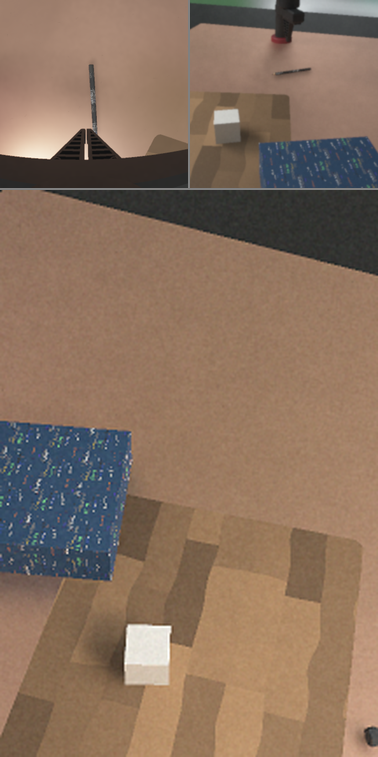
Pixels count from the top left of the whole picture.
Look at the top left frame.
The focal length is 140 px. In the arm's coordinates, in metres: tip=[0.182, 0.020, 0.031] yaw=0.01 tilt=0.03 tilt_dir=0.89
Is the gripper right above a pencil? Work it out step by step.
Pencil: at (93, 98)
Going straight down, the gripper lands at: (85, 111)
Error right in the image ≈ 0.014 m
Error up in the image ≈ 0.024 m
Image right, in the arm's axes = (cos(yaw), sin(yaw)) = (cos(0.01), sin(0.01)) = (1.000, 0.010)
Image up, in the arm's axes = (-sin(yaw), cos(yaw)) = (-0.010, 1.000)
Move = error right × image right + error up × image up = 0.014 × (1.000, 0.010) + 0.024 × (-0.010, 1.000) = (0.014, 0.024) m
Target = tip + move = (0.182, 0.020) + (0.014, 0.024) = (0.196, 0.044) m
Distance to move = √(0.014² + 0.024²) = 0.028 m
Lined up (within 0.02 m)? 0.028 ≥ 0.02, so no
